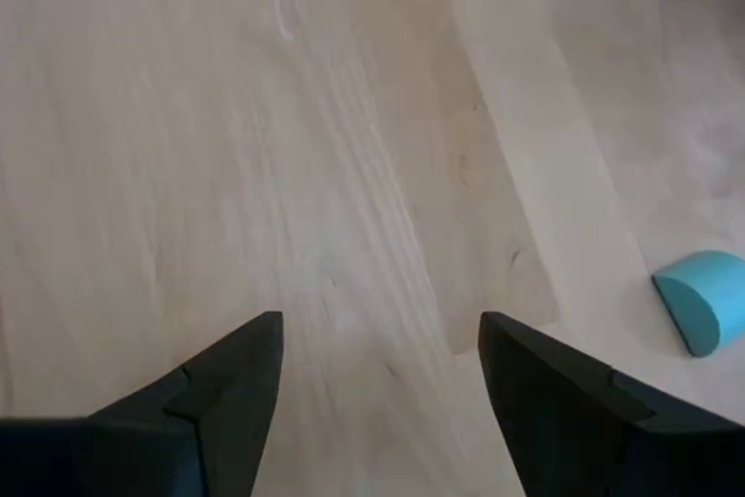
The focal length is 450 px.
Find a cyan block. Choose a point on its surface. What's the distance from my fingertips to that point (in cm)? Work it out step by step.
Where the fingertips would meet: at (381, 327), depth ≈ 10.9 cm
Cyan block: at (712, 300), depth ≈ 16.5 cm
Forward = object depth − fingertip depth = 16.5 − 10.9 = 5.6 cm
Right of the fingertips ≈ 12.9 cm
Down from the fingertips ≈ 0.0 cm
Distance = √(forward² + right² + down²) = √(5.6² + 12.9² + 0.0²) = 14.1 cm
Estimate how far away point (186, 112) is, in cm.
16.4
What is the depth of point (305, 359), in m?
0.15
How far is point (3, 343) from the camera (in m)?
0.14
